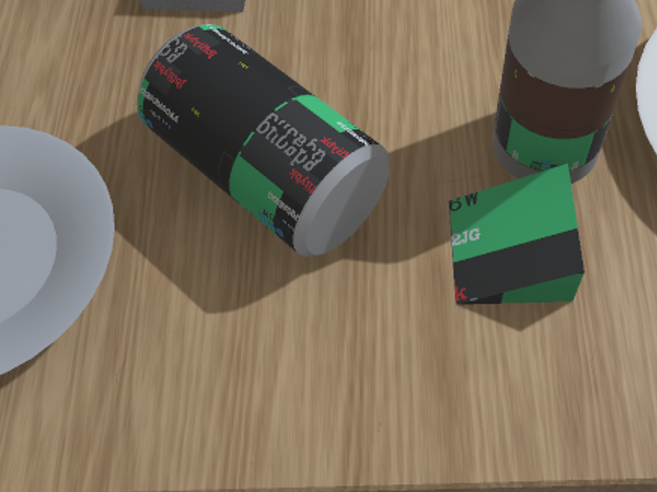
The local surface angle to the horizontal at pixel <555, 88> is 90 deg.
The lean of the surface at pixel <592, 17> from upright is 29 deg.
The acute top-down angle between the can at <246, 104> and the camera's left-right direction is 44 deg.
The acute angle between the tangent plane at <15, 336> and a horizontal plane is 19 deg.
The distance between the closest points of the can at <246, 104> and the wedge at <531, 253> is 3.8cm.
